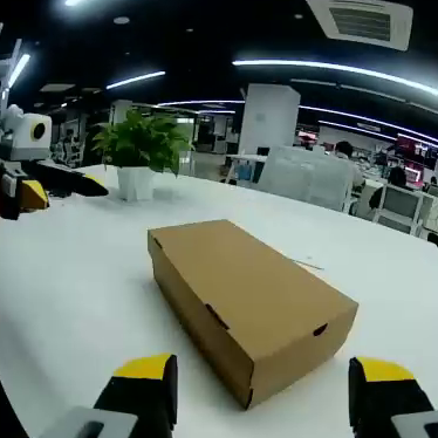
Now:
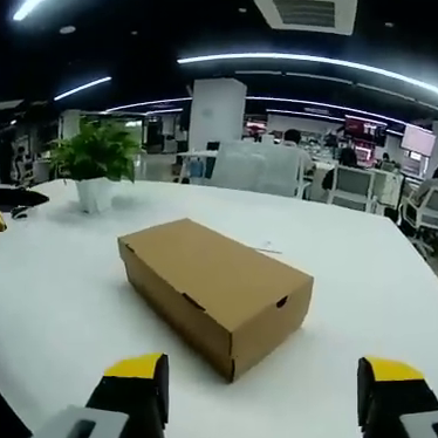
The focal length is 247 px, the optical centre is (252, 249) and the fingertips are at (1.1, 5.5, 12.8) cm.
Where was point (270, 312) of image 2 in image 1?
[304, 341]
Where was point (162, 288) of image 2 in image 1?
[185, 293]
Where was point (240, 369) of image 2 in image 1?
[258, 397]
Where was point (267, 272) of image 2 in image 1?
[307, 291]
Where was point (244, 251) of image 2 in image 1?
[283, 263]
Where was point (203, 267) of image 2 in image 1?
[234, 276]
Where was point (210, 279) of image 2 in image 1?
[239, 291]
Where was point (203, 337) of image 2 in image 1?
[222, 356]
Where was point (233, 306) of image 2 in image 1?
[264, 329]
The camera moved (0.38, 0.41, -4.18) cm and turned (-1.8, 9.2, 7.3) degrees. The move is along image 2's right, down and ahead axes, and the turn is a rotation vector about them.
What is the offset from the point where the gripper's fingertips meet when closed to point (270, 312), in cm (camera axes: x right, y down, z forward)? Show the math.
Same point in image 1: (304, 341)
Lens distortion: too large to triangulate
Depth by eye: about 26.5 cm
Right of the camera: about 2.0 cm
Down from the camera: about 6.9 cm
Offset = (right, down, depth) - fingertips = (2.0, 6.9, 26.5) - (1.1, 5.5, 12.8) = (0.9, 1.4, 13.7) cm
Between the fingers? no
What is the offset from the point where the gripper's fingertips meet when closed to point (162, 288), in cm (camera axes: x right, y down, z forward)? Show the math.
Same point in image 1: (185, 293)
Lens distortion: too large to triangulate
Depth by eye: about 30.4 cm
Right of the camera: about -11.8 cm
Down from the camera: about 5.1 cm
Offset = (right, down, depth) - fingertips = (-11.8, 5.1, 30.4) - (1.1, 5.5, 12.8) = (-12.9, -0.4, 17.6) cm
Between the fingers? no
